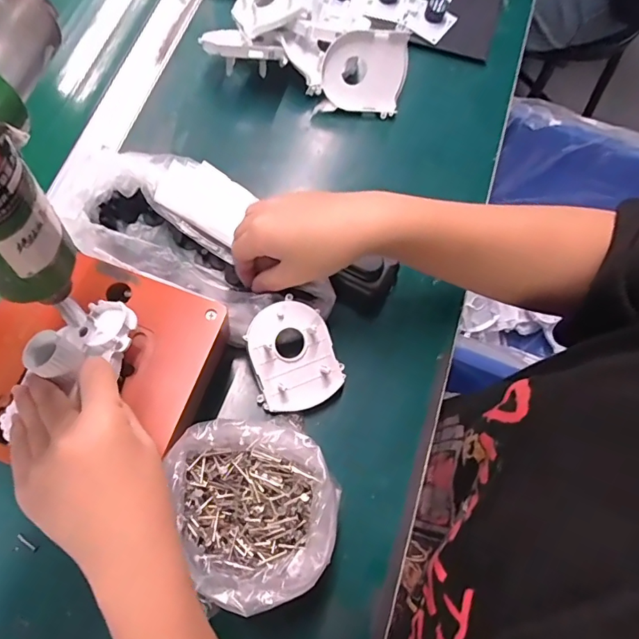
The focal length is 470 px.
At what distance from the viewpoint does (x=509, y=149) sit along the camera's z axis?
76.8 centimetres

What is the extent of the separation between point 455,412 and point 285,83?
14.17 inches

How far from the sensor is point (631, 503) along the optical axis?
21.0 centimetres

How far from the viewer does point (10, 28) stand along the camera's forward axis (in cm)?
19.0

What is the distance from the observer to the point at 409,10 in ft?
1.846

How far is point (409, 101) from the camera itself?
513 millimetres

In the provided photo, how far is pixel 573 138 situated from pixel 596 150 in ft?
0.117

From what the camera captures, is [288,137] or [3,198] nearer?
[3,198]

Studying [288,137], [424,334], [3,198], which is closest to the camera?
[3,198]

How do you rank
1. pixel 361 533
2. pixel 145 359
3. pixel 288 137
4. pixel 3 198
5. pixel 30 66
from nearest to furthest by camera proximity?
pixel 3 198
pixel 30 66
pixel 145 359
pixel 361 533
pixel 288 137

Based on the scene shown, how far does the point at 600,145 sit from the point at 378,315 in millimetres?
511

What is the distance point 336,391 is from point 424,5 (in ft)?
1.428

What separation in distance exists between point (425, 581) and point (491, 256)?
227 millimetres

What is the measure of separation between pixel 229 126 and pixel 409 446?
0.346 m

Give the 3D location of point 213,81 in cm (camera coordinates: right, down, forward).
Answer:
(-10.9, -23.2, 48.8)

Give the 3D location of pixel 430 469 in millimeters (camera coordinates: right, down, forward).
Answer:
(84, 119, 370)

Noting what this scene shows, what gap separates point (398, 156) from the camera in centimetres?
50.1

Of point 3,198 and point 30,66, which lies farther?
point 30,66

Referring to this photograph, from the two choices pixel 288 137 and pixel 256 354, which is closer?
pixel 256 354

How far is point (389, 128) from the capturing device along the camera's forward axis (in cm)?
50.9

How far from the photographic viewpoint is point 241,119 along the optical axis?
0.484 meters

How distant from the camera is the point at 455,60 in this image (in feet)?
1.801

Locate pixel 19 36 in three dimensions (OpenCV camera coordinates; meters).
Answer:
(-0.124, -0.115, 0.193)
